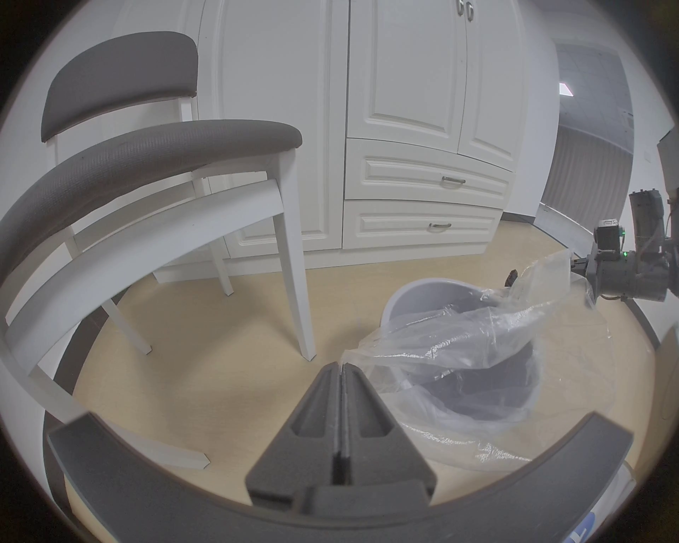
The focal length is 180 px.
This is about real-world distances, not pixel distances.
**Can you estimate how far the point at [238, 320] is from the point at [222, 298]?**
13.1 centimetres.

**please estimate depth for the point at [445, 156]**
49.7 centimetres.

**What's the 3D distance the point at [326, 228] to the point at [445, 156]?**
47.9 centimetres.

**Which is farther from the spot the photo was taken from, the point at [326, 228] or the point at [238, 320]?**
The point at [326, 228].

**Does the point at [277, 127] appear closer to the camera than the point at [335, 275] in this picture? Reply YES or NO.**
YES.

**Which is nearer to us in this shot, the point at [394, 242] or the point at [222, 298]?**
The point at [222, 298].

